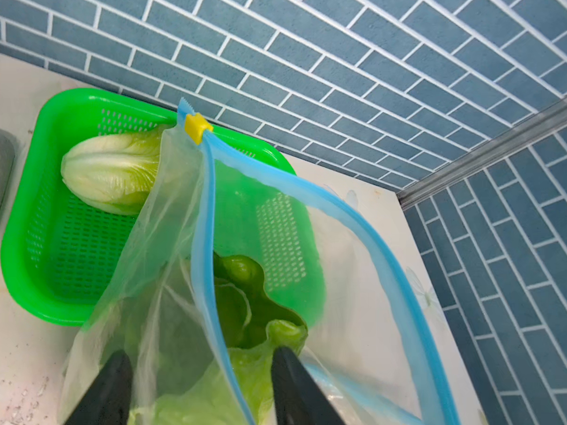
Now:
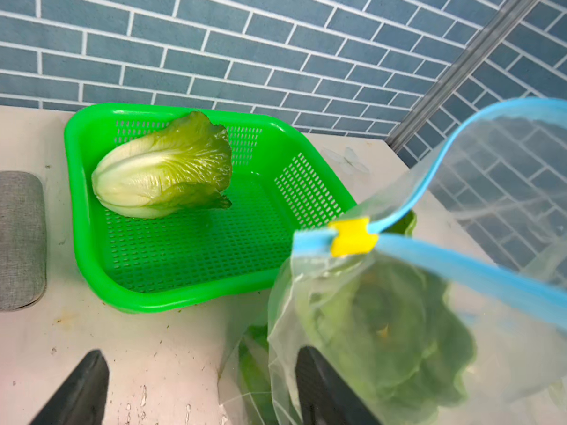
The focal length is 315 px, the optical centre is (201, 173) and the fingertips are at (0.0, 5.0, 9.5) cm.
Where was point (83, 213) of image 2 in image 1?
[25, 204]
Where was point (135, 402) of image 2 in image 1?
[32, 390]
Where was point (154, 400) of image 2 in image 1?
[51, 394]
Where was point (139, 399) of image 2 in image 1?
[38, 388]
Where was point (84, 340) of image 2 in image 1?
[5, 316]
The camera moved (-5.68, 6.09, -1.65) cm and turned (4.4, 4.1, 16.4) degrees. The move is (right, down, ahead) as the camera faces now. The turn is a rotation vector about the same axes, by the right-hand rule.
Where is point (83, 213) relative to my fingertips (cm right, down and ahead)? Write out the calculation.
Match in image 1: (25, 204)
Lens distortion: small
Without the rotation = (25, 204) rotated by (-4.4, -4.1, -16.4) degrees = (12, 285)
Shift in y = 285 − 213 = 72 px
Pixels from centre = 285 − 173 = 112 px
Depth = (focal length × move down − pixels from centre × move ahead) ÷ shift = (315 × 6.09 − 112 × (-1.65)) ÷ 72 = (1918.35 − (-184.8)) ÷ 72 = 2103.15 ÷ 72 = 29.2 cm
Right of the camera ≈ -10.9 cm
Down from the camera ≈ 3.4 cm
Offset = (right, down, depth) − fingertips = (-10.9, 3.4, 29.2) − (0.0, 5.0, 9.5) = (-10.9, -1.6, 19.7) cm
Would the fingertips close on that exact spot? no
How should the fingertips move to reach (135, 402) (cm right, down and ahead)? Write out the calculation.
Match in image 1: (32, 390)
Lens distortion: small
Without the rotation = (32, 390) rotated by (-4.4, -4.1, -16.4) degrees = (70, 484)
Shift in y = 484 − 402 = 82 px
Pixels from centre = 484 − 173 = 311 px
Depth = (focal length × move down − pixels from centre × move ahead) ÷ shift = (315 × 6.09 − 311 × (-1.65)) ÷ 82 = (1918.35 − (-513.15)) ÷ 82 = 2431.5 ÷ 82 = 29.7 cm
Right of the camera ≈ -6.2 cm
Down from the camera ≈ 20.2 cm
Offset = (right, down, depth) − fingertips = (-6.2, 20.2, 29.7) − (0.0, 5.0, 9.5) = (-6.2, 15.2, 20.2) cm
Would the fingertips close on that exact spot? no
